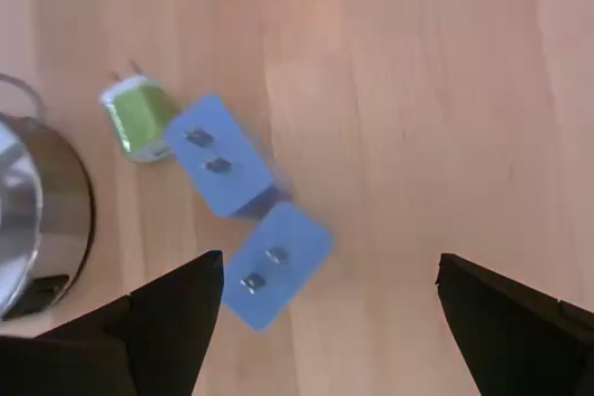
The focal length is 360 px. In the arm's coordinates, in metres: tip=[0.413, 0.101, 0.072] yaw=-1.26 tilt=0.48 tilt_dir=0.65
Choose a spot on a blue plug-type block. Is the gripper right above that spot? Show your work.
Blue plug-type block: at (278, 260)
Going straight down, the gripper lands at: (341, 257)
Gap right in the image ≈ -0.022 m
Gap up in the image ≈ 0.001 m
Image right, in the arm's axes = (cos(yaw), sin(yaw)) = (cos(-1.26), sin(-1.26)) = (0.306, -0.952)
Image up, in the arm's axes = (-sin(yaw), cos(yaw)) = (0.952, 0.306)
Move = gap right × image right + gap up × image up = -0.022 × (0.306, -0.952) + 0.001 × (0.952, 0.306) = (-0.006, 0.021) m
Target = tip + move = (0.413, 0.101) + (-0.006, 0.021) = (0.407, 0.122) m
Length of the move = √((-0.006)² + 0.021²) = 0.022 m
Lined up (within 0.02 m)? 0.022 ≥ 0.02, so no
